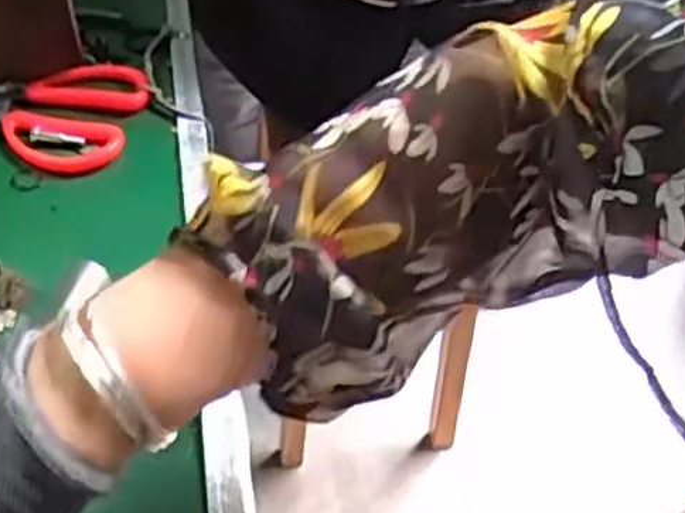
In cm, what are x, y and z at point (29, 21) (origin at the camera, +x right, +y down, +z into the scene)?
(-20.3, -15.0, 60.0)

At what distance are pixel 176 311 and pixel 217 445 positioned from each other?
143 millimetres

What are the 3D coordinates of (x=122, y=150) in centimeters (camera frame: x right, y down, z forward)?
(-14.1, -6.7, 59.0)

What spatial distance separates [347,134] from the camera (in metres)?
0.333

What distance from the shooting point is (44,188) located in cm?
56.8

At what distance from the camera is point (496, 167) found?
0.329 metres

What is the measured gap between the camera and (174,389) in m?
0.315

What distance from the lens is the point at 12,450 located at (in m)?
0.281

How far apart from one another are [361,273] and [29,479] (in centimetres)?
13.0

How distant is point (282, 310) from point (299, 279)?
12mm

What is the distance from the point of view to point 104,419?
29.1cm

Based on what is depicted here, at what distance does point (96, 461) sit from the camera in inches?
11.58

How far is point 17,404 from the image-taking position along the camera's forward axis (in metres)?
0.288

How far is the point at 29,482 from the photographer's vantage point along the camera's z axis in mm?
283

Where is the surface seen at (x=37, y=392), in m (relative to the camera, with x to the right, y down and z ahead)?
(-0.099, 0.044, 0.292)
